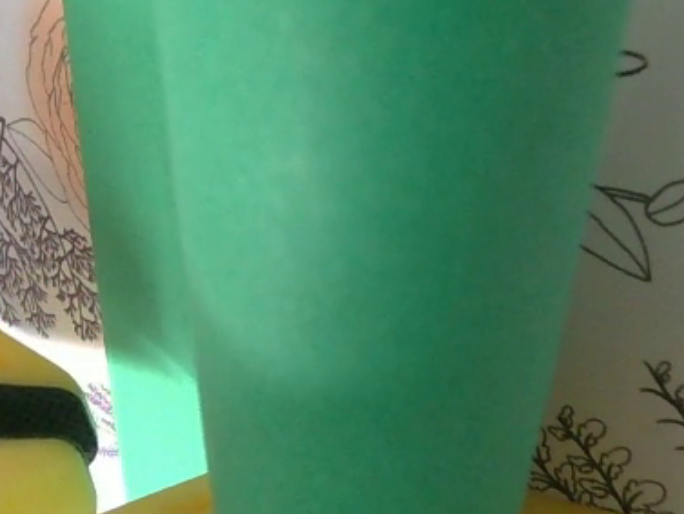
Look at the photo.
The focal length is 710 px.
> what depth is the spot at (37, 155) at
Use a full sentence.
The spot at (37, 155) lies at roughly 4.4 inches from the camera.
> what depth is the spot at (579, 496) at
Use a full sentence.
The spot at (579, 496) lies at roughly 3.0 inches from the camera.
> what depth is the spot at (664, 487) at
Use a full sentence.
The spot at (664, 487) lies at roughly 2.8 inches from the camera.
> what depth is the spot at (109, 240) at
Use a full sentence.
The spot at (109, 240) lies at roughly 4.2 inches from the camera.
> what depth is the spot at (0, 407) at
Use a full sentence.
The spot at (0, 407) lies at roughly 3.9 inches from the camera.
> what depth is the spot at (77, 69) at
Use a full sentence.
The spot at (77, 69) lies at roughly 3.7 inches from the camera.
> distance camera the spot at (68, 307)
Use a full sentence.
In camera coordinates, the spot at (68, 307) has a depth of 4.9 inches.
